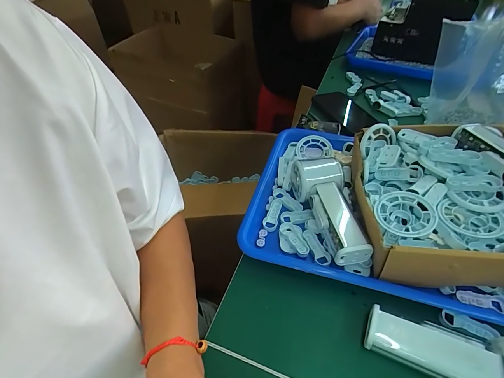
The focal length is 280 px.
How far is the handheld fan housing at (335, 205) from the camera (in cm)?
34.3
